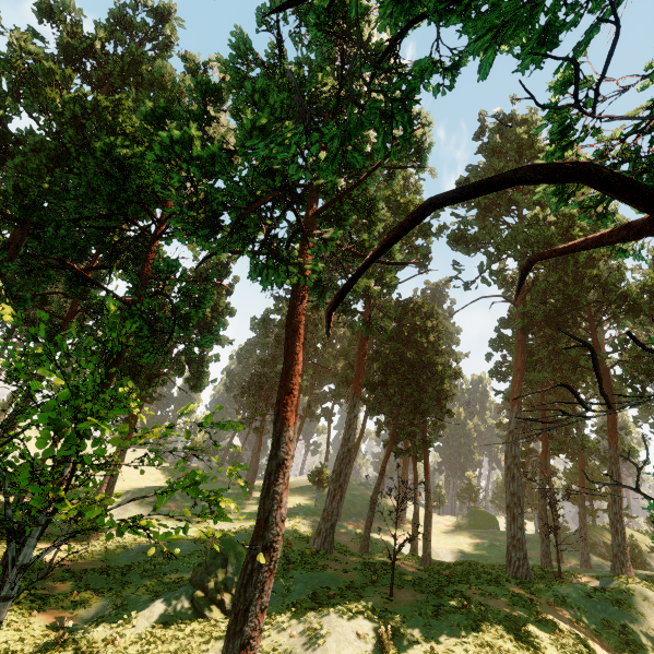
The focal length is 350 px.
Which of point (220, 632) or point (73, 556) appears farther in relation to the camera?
point (73, 556)

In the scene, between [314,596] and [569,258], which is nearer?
[314,596]

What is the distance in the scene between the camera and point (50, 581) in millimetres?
21363

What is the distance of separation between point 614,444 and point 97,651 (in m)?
31.0

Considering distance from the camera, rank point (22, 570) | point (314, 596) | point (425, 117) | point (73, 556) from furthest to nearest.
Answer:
point (73, 556) > point (425, 117) > point (314, 596) > point (22, 570)

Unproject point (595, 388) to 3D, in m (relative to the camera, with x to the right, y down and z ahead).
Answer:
(26.00, 5.87, 34.03)

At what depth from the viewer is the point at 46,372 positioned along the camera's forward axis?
6225 millimetres

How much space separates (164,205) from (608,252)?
35.9m

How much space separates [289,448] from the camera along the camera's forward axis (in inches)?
431

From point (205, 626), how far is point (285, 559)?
6.28 m

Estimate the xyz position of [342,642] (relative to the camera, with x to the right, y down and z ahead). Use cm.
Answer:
(57, 1180, 1343)

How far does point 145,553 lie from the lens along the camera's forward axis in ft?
86.9

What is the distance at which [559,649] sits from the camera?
14169mm

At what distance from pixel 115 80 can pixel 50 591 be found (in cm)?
3044

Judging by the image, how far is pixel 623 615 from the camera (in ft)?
59.8

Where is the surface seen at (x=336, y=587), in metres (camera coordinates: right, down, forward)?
(0.49, 12.94, 17.73)

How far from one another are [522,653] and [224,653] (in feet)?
37.5

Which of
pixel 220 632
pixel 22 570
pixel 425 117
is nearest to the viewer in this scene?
pixel 22 570

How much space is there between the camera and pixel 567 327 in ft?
96.0

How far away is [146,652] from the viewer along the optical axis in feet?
44.6

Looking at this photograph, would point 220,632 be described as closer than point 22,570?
No

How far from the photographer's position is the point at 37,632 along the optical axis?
16.4 meters

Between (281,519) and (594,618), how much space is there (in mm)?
18665
